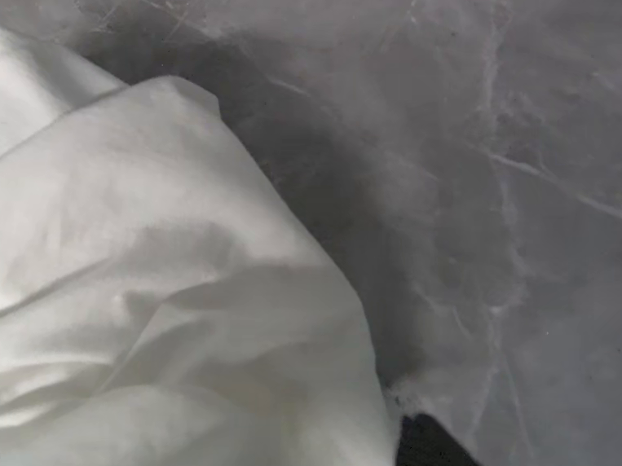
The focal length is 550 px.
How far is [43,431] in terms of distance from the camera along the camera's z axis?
153 millimetres

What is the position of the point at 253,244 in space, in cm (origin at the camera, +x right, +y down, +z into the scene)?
(-2.0, 0.3, 18.6)

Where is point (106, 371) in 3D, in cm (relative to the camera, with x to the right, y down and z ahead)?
(-6.2, 3.9, 16.5)

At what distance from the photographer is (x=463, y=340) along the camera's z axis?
24.2cm

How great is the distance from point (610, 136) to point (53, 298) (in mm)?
213

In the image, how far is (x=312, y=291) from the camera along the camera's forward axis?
0.626ft

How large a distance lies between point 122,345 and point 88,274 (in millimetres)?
23

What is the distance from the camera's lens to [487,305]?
0.792 ft

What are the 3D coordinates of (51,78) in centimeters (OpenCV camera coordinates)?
(-9.3, -5.1, 17.8)

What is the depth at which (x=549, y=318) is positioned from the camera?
239mm

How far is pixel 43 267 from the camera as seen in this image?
6.69 inches

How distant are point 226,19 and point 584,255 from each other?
0.575 feet

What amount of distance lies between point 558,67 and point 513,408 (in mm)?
125

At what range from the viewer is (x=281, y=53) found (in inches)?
10.07

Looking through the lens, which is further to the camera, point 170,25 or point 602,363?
point 170,25

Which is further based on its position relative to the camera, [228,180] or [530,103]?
[530,103]

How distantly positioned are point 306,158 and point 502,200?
78 millimetres

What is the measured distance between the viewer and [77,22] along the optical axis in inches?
10.66

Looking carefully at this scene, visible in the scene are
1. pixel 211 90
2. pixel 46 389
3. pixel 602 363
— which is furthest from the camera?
pixel 211 90

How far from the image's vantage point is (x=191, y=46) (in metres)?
0.262

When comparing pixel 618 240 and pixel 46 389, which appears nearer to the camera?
pixel 46 389

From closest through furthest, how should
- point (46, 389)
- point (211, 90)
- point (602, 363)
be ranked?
point (46, 389), point (602, 363), point (211, 90)

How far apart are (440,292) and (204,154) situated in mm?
113
